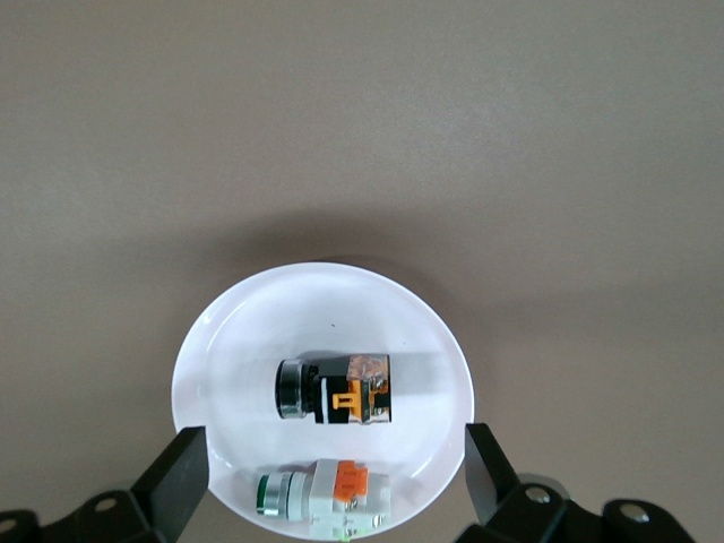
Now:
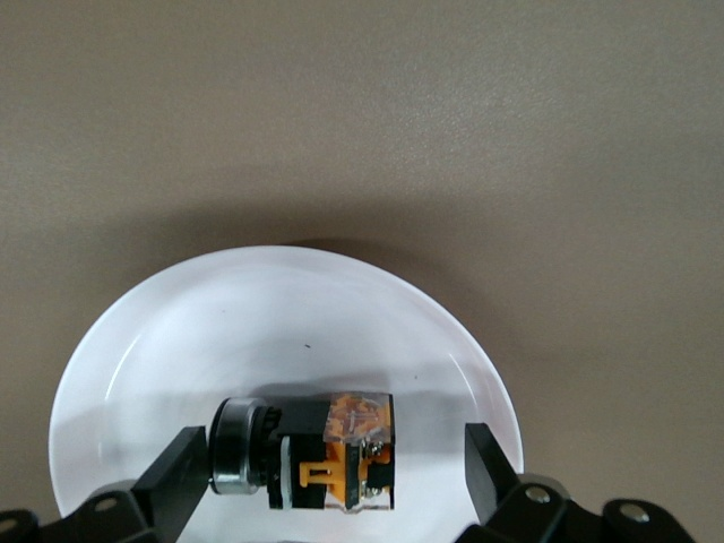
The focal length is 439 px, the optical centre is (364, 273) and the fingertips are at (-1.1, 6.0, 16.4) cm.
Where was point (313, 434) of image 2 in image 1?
[340, 376]
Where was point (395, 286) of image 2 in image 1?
[389, 285]
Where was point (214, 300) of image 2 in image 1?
[271, 298]
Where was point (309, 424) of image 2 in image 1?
[337, 372]
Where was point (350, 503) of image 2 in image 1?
[364, 419]
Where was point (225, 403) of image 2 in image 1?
[283, 362]
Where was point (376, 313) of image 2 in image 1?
[377, 302]
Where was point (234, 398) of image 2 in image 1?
[288, 360]
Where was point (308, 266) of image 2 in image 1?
[332, 274]
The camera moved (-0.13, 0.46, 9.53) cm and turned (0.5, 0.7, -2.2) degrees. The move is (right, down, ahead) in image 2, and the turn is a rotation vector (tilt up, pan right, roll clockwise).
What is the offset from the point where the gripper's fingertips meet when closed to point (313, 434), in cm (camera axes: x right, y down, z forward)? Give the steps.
In image 1: (340, 376)
Lens distortion: small
Corrected for the turn = (340, 376) rotated by (-0.5, -0.7, 2.2) degrees = (331, 379)
Parallax in y = 379 - 434 = -55 px
Pixels from centre = 379 - 273 = 106 px
Depth = (focal length × move down - pixels from centre × move ahead) / parallax = (439 × 0.46 - 106 × 9.53) / (-55) = (201.94 - 1010.18) / (-55) = -808.24 / (-55) = 14.7 cm
Right of the camera = (x - centre x) × depth / focal length = (313 - 364) × 14.7 / 439 = -1.7 cm
Down from the camera = (y - centre y) × depth / focal length = (434 - 273) × 14.7 / 439 = 5.4 cm
From the fingertips = (right, down, depth) - fingertips = (-1.7, 5.4, 14.7) - (-1.1, 6.0, 16.4) = (-0.6, -0.6, -1.7) cm
Between the fingers? yes
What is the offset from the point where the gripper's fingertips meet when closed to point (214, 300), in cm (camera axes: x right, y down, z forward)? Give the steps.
In image 1: (271, 298)
Lens distortion: small
Corrected for the turn = (271, 298) rotated by (-0.5, -0.7, 2.2) degrees = (264, 298)
Parallax in x = 264 - 214 = 50 px
Pixels from centre = 264 - 364 = -100 px
Depth = (focal length × move right - pixels from centre × move ahead) / parallax = (439 × (-0.13) - (-100) × 9.53) / 50 = (-57.07 - (-953)) / 50 = 895.93 / 50 = 17.9 cm
Right of the camera = (x - centre x) × depth / focal length = (214 - 364) × 17.9 / 439 = -6.1 cm
Down from the camera = (y - centre y) × depth / focal length = (300 - 273) × 17.9 / 439 = 1.1 cm
From the fingertips = (right, down, depth) - fingertips = (-6.1, 1.1, 17.9) - (-1.1, 6.0, 16.4) = (-5.0, -4.9, 1.5) cm
Between the fingers? no
